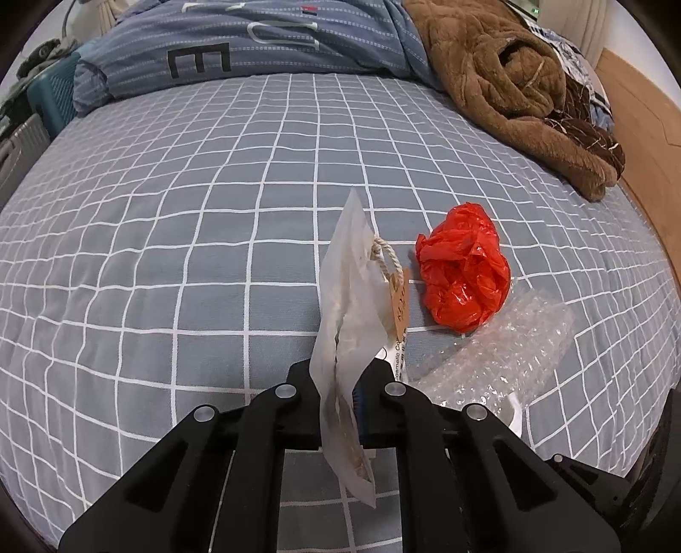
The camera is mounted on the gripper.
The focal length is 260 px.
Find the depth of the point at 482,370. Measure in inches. Approximately 6.1 inches.
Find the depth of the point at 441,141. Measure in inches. Approximately 13.4 inches.
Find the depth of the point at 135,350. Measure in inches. Approximately 5.3 inches.
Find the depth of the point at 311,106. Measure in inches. Approximately 13.9 inches.
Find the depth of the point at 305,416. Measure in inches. Approximately 2.6 inches.
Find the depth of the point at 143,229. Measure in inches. Approximately 7.4 inches.
